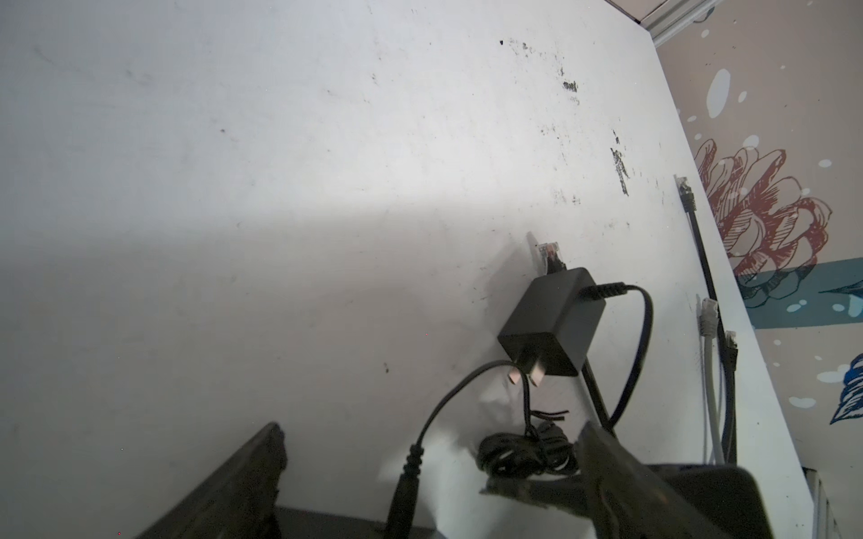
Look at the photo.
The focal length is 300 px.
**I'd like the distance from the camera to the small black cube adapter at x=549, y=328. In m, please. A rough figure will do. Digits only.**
0.13

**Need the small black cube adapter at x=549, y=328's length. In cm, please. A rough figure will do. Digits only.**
6

